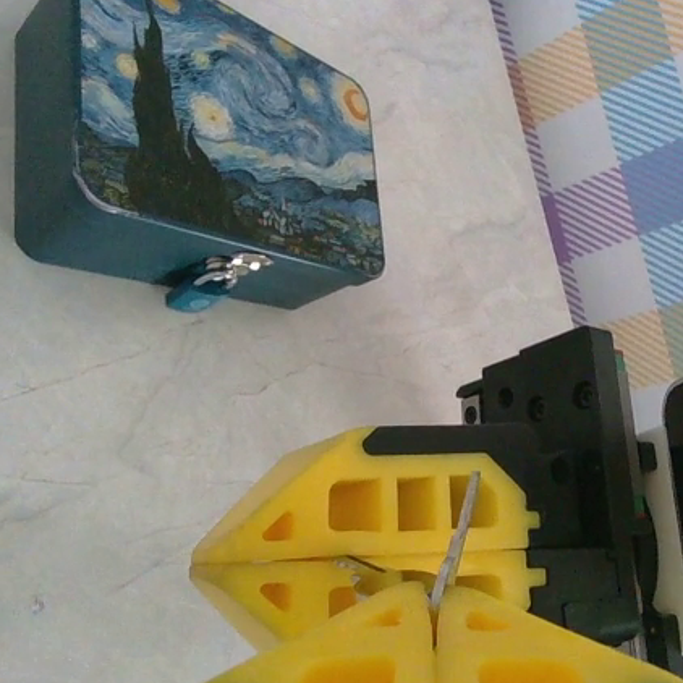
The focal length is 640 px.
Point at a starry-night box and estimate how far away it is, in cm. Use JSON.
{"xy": [183, 138], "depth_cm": 28.2}
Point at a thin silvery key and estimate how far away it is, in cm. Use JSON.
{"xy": [445, 578], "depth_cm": 9.0}
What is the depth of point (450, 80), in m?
0.63
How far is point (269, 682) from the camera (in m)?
0.07
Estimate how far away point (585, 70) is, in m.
0.76
